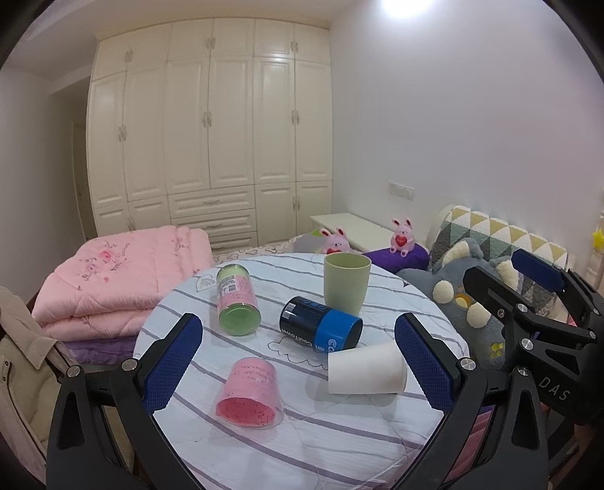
### Does the photo show a striped cloth? (Y/N)
Y

### Depth of the folded pink quilt seen at x=120, y=279 from the viewer? [centimeters]
(Use "can't see it" if it's out of view.)
roughly 76.4 centimeters

### Find a pale green cup. Give the pixel, then the depth in centimeters. (Use "can't see it" if it's out of view.)
x=347, y=283, 34.9 centimeters

### Locate a white paper cup with one point. (Use "can't see it" if it's out of view.)
x=364, y=369

### what depth is the spot at x=180, y=98 at
[centimeters]
roughly 149.7 centimeters

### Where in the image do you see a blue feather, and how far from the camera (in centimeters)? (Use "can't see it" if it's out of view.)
can't see it

